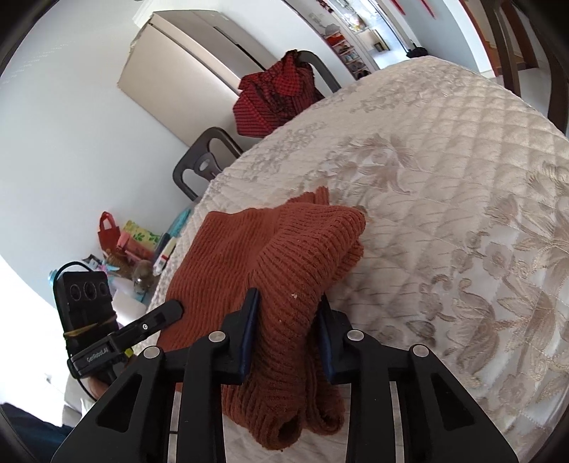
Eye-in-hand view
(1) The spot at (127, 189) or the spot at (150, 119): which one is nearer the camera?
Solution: That's the spot at (127, 189).
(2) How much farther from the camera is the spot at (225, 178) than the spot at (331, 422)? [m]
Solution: Looks like 0.557m.
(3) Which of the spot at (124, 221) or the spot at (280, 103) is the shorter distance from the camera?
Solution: the spot at (280, 103)
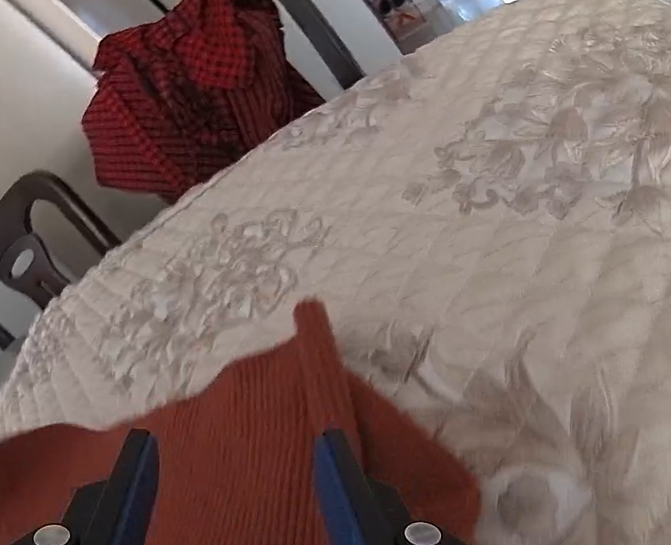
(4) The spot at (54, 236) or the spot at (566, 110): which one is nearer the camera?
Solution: That's the spot at (566, 110).
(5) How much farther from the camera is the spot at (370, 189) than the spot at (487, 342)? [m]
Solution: Looks like 0.116m.
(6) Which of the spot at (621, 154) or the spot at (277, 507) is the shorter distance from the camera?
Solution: the spot at (277, 507)
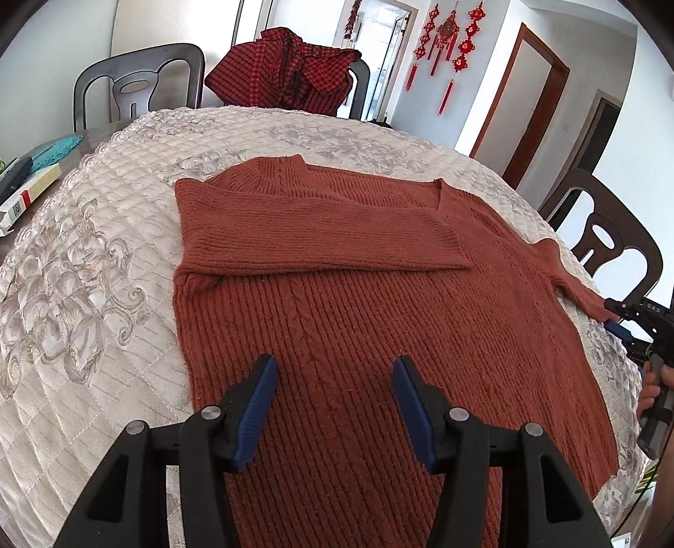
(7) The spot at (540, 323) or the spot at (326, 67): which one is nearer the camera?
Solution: That's the spot at (540, 323).
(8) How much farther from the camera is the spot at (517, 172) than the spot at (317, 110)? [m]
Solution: Looks like 1.598m.
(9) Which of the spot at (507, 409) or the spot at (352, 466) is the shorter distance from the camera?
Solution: the spot at (352, 466)
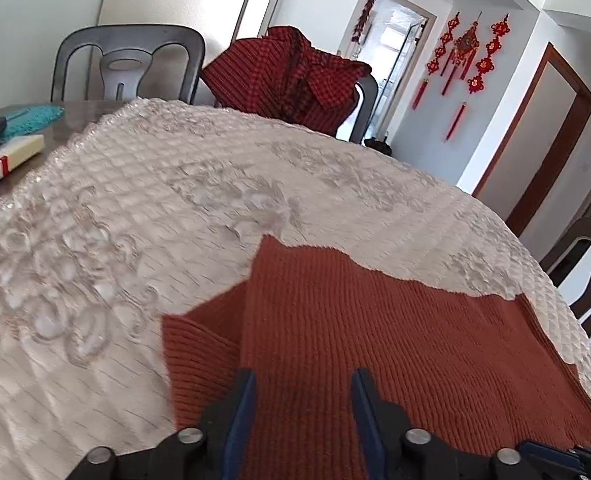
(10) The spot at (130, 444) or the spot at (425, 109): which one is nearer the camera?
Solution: That's the spot at (130, 444).
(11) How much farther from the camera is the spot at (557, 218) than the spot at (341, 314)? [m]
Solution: Looks like 1.907m.
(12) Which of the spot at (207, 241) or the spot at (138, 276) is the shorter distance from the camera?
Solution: the spot at (138, 276)
